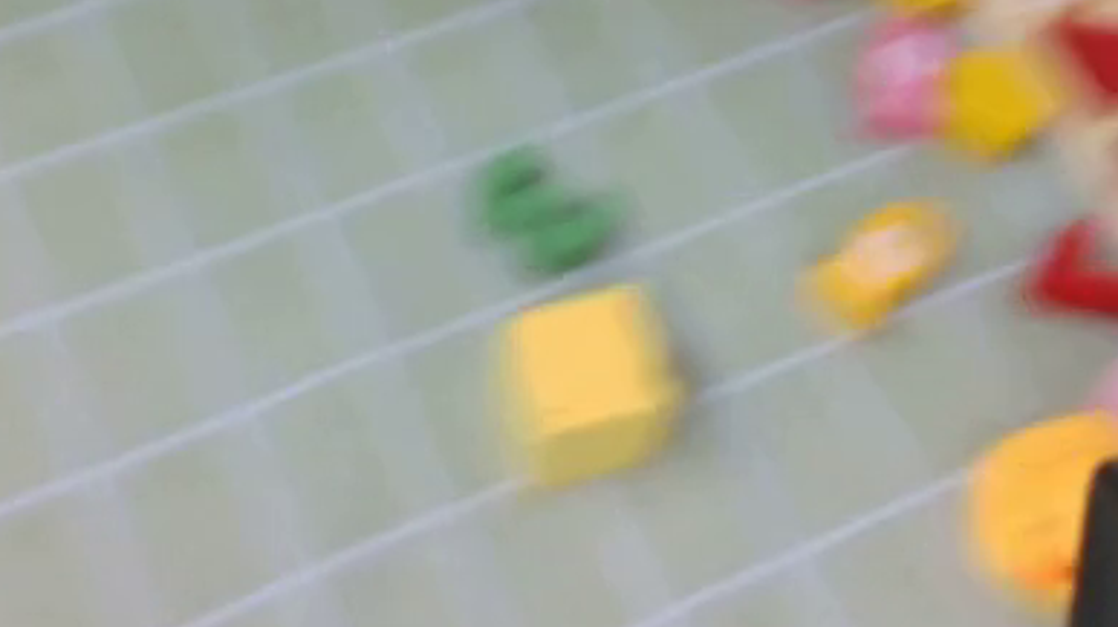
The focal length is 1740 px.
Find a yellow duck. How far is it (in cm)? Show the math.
Position in the image: (1038, 498)
Edge pixels: (997, 582), (1072, 413)
Apparent span = √((1072 − 997)² + (582 − 413)²) = 185 px
Actual span ≈ 4.9 cm
Depth = focal length × actual span / apparent span = 1740 × 4.9 / 185 = 46.1 cm
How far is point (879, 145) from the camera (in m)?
0.517
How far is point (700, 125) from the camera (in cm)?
51.3
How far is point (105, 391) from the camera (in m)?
0.456
